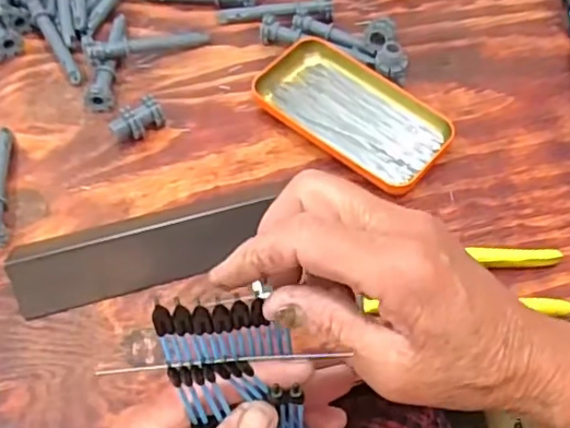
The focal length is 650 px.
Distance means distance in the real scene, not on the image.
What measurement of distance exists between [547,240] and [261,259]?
0.263m

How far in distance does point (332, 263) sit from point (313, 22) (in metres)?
0.333

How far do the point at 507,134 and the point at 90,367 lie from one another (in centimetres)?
34.0

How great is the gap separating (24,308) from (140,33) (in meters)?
0.252

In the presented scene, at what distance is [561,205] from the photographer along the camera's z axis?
456 millimetres

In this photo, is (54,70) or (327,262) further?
(54,70)

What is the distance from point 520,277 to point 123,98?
0.328m

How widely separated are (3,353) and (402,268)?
0.910 feet

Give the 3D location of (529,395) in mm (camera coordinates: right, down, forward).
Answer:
(101, 75, 257)

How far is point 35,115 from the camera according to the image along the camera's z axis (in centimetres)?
51.3

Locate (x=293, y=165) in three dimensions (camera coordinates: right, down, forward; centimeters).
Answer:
(0.7, -3.5, 47.8)

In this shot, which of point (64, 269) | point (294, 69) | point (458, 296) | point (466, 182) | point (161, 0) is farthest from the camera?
point (161, 0)

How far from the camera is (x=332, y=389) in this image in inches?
13.21

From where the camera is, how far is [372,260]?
24.7 cm

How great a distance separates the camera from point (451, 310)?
0.806 feet

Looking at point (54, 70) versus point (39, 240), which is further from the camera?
point (54, 70)

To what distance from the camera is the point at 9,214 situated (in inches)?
18.33

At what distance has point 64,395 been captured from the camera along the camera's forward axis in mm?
397

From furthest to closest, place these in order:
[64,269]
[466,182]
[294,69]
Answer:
[294,69]
[466,182]
[64,269]

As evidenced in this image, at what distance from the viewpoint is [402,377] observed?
251 mm

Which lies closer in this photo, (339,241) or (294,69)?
(339,241)

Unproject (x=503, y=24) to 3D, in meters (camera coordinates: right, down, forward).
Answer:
(0.191, -0.165, 0.557)

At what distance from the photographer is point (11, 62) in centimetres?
54.6
